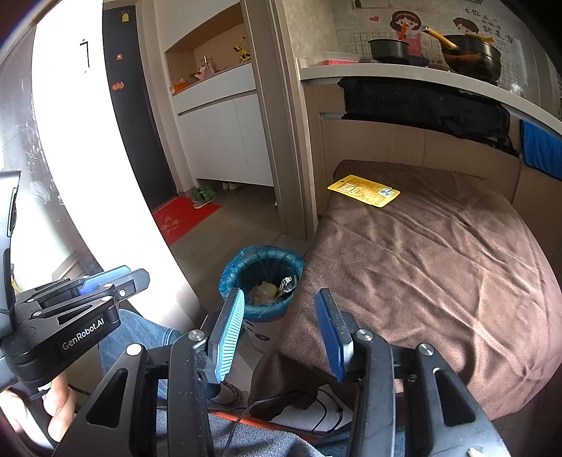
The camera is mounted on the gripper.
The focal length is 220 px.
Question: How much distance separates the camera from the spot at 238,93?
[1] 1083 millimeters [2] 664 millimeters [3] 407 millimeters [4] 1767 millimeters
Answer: [1] 1083 millimeters

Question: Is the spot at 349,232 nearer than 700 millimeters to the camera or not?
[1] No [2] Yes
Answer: [2] Yes

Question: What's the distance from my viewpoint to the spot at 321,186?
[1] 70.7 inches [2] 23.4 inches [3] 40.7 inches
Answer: [3] 40.7 inches

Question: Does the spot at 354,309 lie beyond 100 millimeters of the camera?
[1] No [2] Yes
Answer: [2] Yes

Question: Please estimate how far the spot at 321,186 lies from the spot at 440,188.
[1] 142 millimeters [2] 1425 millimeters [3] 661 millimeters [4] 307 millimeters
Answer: [3] 661 millimeters

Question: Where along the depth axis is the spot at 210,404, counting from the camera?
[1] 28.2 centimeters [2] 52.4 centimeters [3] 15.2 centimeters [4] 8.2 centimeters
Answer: [2] 52.4 centimeters

